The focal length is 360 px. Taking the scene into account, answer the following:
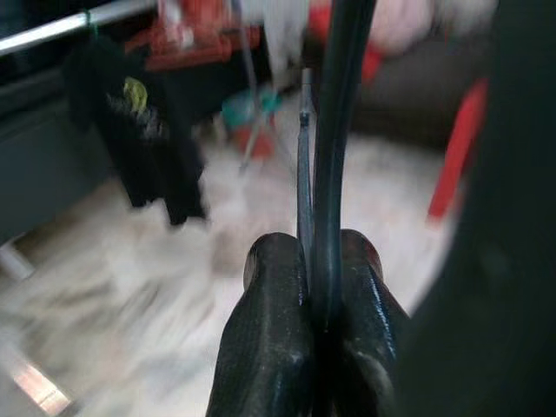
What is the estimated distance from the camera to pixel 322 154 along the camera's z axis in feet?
0.227

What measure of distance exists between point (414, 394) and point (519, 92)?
54 millimetres

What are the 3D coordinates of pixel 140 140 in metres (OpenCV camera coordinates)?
(-0.416, -0.203, 1.037)

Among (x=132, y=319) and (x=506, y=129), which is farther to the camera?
(x=132, y=319)

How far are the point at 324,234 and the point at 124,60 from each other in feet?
3.259

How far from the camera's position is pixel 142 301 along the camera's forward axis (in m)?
1.137

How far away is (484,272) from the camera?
0.064 metres

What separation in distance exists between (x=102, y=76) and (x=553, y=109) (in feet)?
3.472

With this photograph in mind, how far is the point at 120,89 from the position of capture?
937mm

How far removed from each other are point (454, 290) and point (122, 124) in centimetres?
109.2

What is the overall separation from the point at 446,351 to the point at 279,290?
1.29 inches

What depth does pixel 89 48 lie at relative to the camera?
0.872 metres

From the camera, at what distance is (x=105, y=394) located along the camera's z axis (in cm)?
93.5

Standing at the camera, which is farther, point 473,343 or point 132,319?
point 132,319

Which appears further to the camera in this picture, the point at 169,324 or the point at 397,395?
the point at 169,324

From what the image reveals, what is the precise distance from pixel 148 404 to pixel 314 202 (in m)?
1.029

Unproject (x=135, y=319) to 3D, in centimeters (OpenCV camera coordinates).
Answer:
(-45.5, 34.8, 109.2)

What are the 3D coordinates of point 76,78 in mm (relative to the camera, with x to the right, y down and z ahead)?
(-540, -346, 922)

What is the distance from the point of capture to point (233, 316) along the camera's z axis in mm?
72

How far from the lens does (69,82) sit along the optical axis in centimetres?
92.8

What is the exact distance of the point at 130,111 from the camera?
0.976 meters
